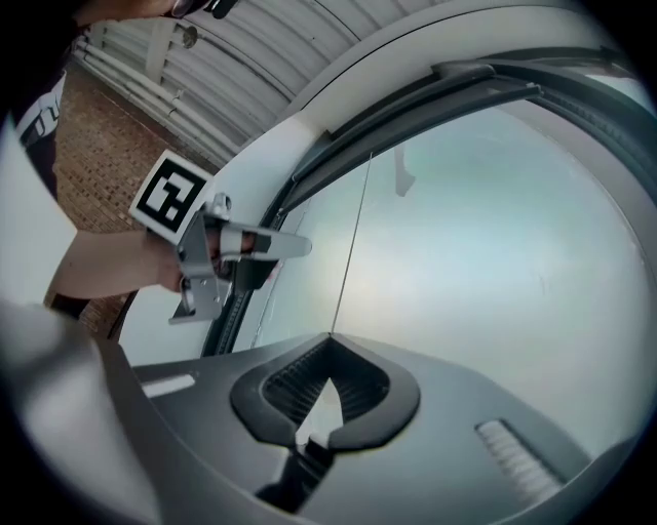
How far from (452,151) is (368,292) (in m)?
0.334

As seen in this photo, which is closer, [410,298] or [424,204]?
[410,298]

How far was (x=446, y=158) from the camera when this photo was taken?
237 mm

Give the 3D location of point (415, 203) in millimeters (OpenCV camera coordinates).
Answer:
(145, -92, 241)

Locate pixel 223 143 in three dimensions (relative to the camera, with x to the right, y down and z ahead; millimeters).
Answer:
(-1043, -1098, 1108)

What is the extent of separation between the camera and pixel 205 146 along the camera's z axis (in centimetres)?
111.1

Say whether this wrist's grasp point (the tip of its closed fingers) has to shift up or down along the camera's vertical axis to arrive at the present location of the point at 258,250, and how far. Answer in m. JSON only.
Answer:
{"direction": "up", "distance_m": 0.059}

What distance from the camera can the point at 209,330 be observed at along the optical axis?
1.138 feet

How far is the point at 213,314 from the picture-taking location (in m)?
0.118

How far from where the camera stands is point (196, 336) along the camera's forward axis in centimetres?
32.8

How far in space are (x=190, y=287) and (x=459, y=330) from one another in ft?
0.827

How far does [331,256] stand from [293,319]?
0.507ft

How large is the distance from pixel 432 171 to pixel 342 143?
35.0 centimetres

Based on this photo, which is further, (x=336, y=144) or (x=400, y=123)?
(x=336, y=144)

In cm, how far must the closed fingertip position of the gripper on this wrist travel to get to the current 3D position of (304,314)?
19.8

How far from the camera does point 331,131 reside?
99.6 centimetres

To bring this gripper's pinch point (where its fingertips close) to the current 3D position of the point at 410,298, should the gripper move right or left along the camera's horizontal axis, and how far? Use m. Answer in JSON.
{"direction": "right", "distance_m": 0.104}

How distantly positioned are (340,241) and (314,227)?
0.499 feet

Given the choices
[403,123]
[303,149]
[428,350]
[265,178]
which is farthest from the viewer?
[303,149]

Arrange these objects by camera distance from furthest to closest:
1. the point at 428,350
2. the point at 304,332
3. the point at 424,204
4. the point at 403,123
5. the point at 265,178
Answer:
the point at 265,178 → the point at 403,123 → the point at 304,332 → the point at 424,204 → the point at 428,350

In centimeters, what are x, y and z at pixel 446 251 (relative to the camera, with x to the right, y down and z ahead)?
(14.6, -0.6, 17.1)

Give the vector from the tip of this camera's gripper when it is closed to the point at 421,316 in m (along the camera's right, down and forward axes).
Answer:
(0.110, 0.015, 0.049)

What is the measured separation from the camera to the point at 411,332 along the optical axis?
154 mm

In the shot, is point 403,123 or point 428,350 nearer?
point 428,350

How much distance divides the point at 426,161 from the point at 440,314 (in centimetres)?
30.7

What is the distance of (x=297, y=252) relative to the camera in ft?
0.537

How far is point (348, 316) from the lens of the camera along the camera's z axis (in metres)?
0.222
